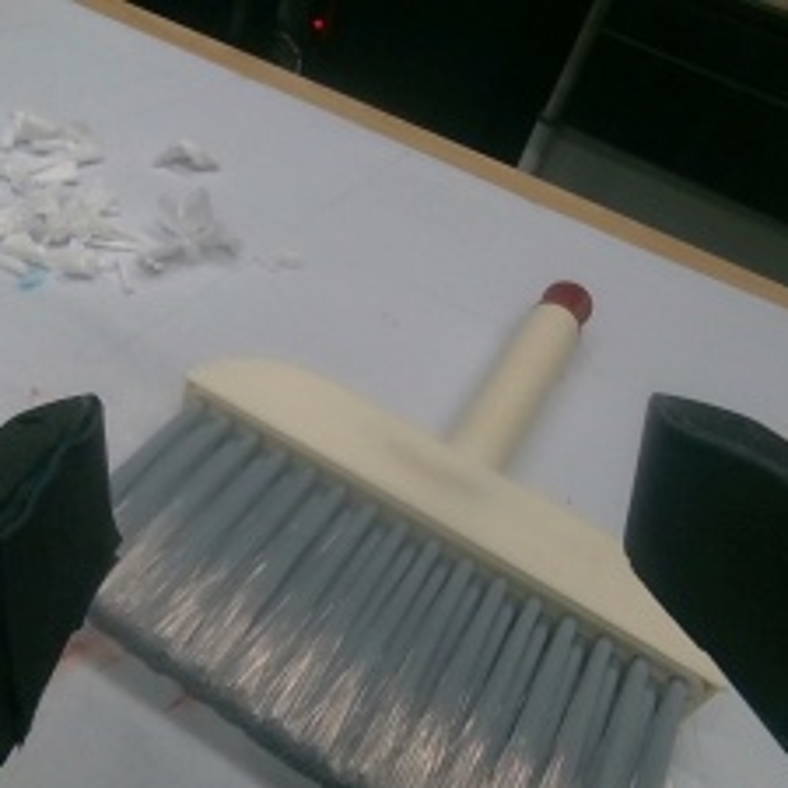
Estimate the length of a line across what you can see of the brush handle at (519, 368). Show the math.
Actual size ≈ 2.1 cm
Opposite edges: (501, 358), (550, 386)
Apparent size = √((550 − 501)² + (386 − 358)²) = 56 px
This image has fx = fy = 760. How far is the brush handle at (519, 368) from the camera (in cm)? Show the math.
Depth = focal length × actual size ÷ apparent size = 760 × 2.1 ÷ 56 = 28.5 cm
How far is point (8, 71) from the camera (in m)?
0.404
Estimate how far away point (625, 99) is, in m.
1.510
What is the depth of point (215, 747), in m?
0.166
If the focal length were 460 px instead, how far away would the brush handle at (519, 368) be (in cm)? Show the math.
Depth = focal length × actual size ÷ apparent size = 460 × 2.1 ÷ 56 = 17.2 cm
